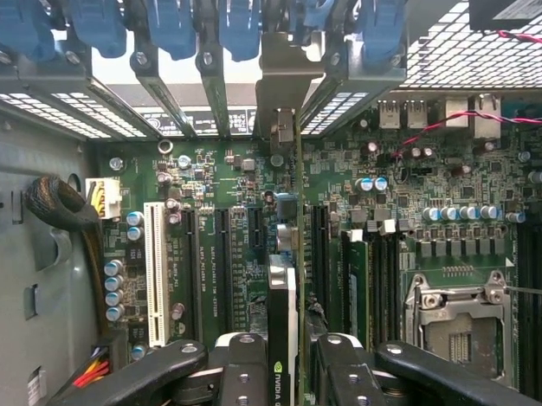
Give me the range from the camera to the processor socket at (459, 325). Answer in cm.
22.7 cm
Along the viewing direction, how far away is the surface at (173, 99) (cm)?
13.4 cm
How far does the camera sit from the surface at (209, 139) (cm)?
21.5 cm
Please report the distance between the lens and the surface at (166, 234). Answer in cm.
21.1 cm
